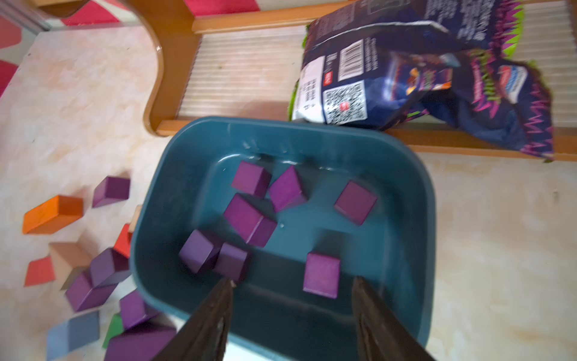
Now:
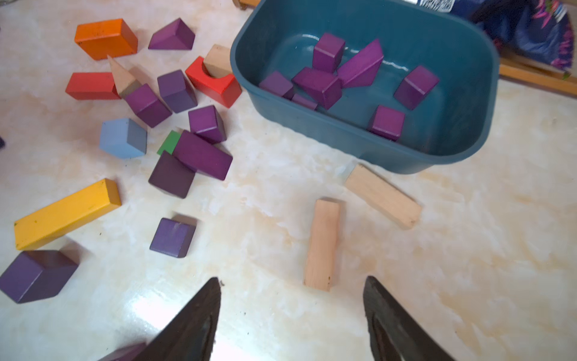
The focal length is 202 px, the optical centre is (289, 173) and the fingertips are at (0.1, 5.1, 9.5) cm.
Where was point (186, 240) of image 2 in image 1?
out of view
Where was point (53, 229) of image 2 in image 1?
out of view
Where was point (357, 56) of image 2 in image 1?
[280, 181]
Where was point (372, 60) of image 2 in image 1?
[292, 192]
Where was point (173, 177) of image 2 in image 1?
out of view
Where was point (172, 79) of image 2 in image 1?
[100, 265]
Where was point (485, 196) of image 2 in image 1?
[471, 338]
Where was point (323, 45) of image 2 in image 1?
[239, 182]
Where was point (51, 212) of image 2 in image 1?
out of view
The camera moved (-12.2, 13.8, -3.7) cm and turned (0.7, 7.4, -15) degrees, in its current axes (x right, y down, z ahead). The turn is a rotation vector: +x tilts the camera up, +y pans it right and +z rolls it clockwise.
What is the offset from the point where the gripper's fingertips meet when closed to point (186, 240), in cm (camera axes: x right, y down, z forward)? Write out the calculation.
Same point in image 1: out of view, so can't triangulate
Depth ≈ 19.9 cm
Right of the camera ≈ -10.2 cm
Down from the camera ≈ 6.1 cm
Offset = (right, down, depth) − fingertips = (-10.2, 6.1, 19.9) − (0.1, 5.1, 9.5) = (-10.3, 1.0, 10.4) cm
Between the fingers? no
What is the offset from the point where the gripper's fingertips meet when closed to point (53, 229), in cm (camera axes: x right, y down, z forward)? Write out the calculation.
Same point in image 1: out of view, so can't triangulate
Depth ≈ 20.0 cm
Right of the camera ≈ -23.4 cm
Down from the camera ≈ 5.2 cm
Offset = (right, down, depth) − fingertips = (-23.4, 5.2, 20.0) − (0.1, 5.1, 9.5) = (-23.5, 0.1, 10.5) cm
Between the fingers? no
